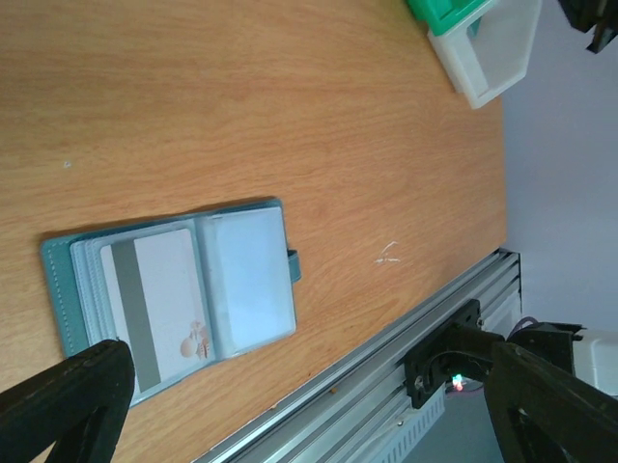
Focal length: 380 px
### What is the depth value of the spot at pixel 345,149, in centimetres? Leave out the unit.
34.6

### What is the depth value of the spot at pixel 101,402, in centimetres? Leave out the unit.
8.2

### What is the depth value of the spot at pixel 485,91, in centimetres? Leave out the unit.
46.4

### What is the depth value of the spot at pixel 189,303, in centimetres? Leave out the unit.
23.1

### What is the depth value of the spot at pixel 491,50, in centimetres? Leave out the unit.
49.4

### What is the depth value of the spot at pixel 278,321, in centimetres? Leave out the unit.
27.4

